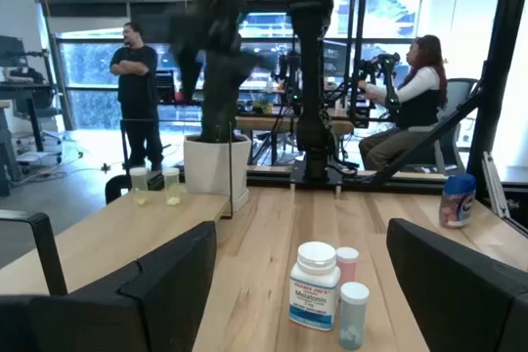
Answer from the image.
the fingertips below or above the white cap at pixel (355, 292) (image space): Above.
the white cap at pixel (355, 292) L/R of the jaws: Right.
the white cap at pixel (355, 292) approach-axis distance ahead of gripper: 14.6 cm.
